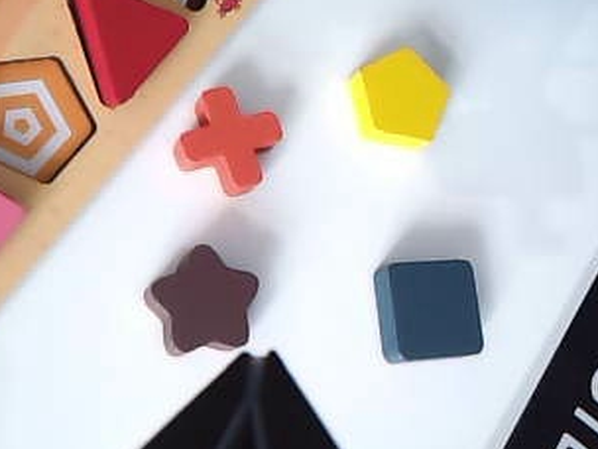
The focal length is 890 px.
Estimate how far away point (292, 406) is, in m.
0.098
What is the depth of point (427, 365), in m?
0.345
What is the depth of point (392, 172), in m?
0.348
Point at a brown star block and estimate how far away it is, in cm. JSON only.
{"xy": [199, 300], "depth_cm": 29.2}
